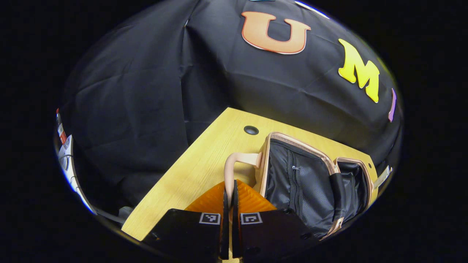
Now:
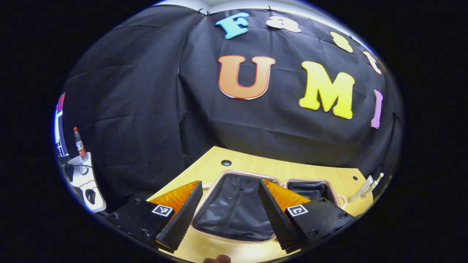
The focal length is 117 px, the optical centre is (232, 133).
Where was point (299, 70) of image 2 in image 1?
[336, 43]
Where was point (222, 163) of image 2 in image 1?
[245, 130]
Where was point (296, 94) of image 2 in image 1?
[335, 62]
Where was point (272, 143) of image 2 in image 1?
[304, 110]
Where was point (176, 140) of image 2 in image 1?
[176, 102]
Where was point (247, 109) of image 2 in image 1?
[279, 65]
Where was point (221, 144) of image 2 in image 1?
[238, 104]
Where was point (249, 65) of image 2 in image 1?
[282, 24]
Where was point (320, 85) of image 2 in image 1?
[356, 63]
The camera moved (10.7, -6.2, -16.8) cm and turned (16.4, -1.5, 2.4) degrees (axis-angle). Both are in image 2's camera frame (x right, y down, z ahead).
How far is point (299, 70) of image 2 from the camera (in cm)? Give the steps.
Match in image 1: (336, 43)
Lens distortion: too large to triangulate
Depth ≈ 43.6 cm
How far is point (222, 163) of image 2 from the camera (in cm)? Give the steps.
Match in image 1: (245, 130)
Lens distortion: too large to triangulate
Depth ≈ 52.1 cm
